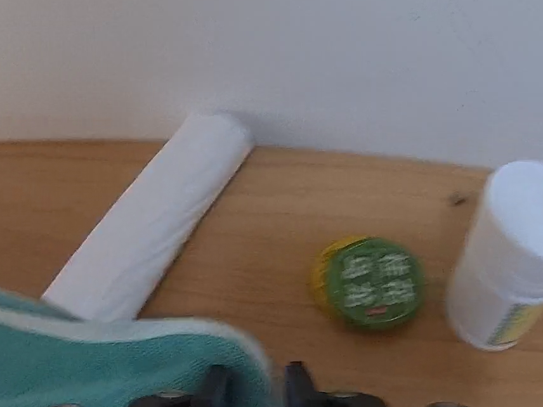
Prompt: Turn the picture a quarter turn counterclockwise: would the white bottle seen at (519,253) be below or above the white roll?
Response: above

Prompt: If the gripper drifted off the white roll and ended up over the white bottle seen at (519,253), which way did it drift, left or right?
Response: right

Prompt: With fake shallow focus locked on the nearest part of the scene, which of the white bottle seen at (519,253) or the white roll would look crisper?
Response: the white bottle

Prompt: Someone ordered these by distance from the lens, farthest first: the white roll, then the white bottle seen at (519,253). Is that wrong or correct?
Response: correct

